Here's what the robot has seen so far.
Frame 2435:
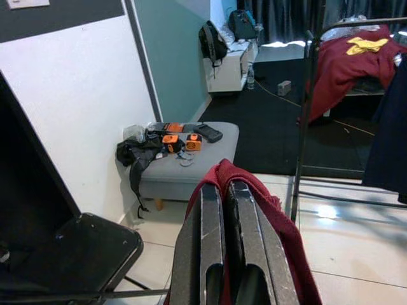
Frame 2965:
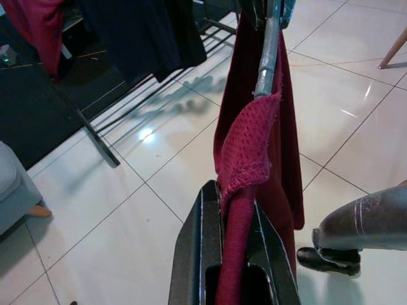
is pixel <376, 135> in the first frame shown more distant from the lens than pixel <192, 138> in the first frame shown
nope
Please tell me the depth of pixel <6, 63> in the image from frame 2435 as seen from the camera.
764 mm
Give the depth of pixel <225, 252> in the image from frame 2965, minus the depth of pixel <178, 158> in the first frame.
-1115 mm
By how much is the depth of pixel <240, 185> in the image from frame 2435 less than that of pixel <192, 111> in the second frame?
1188 mm
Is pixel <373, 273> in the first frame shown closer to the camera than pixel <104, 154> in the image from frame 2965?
yep
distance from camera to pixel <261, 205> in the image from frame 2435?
98 mm
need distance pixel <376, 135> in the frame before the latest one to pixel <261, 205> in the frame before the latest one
1103 mm
